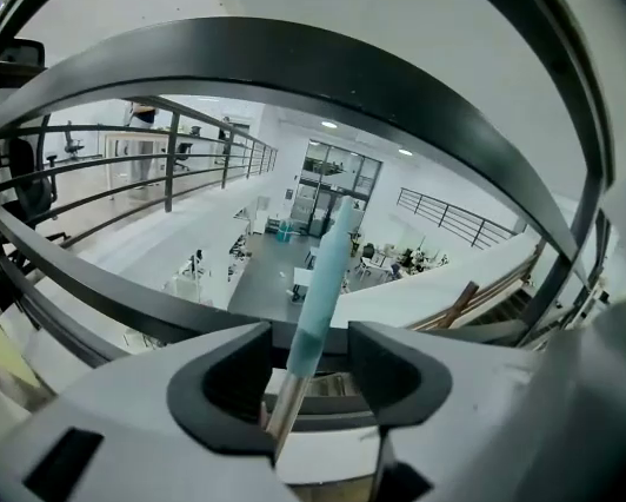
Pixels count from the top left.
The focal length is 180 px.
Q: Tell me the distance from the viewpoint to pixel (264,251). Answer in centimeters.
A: 631
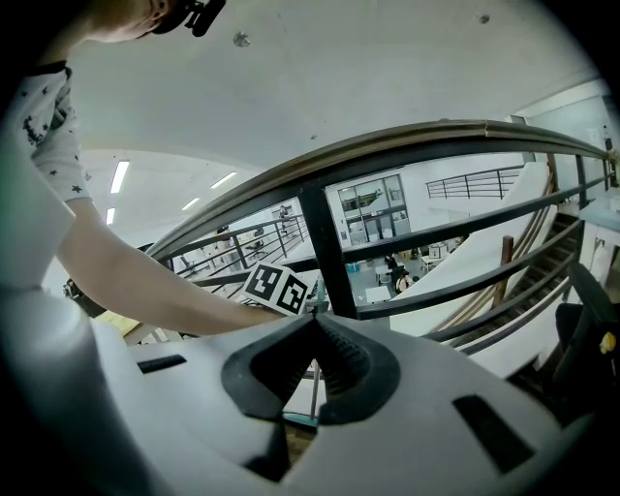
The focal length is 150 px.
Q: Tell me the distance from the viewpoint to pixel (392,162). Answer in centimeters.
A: 25
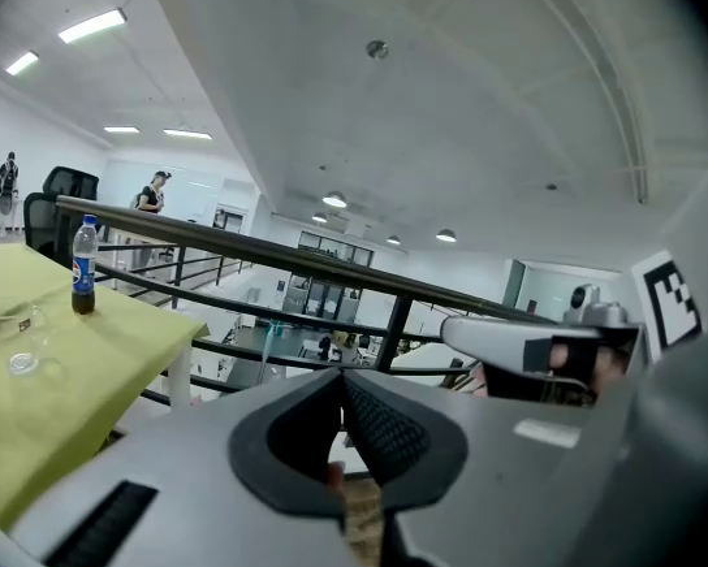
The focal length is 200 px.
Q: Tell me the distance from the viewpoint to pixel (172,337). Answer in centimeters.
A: 35
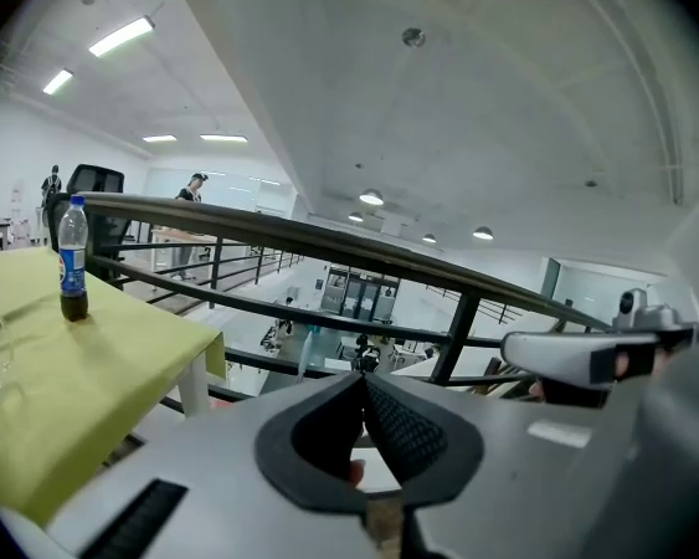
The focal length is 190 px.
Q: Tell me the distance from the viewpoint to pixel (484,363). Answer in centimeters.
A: 262
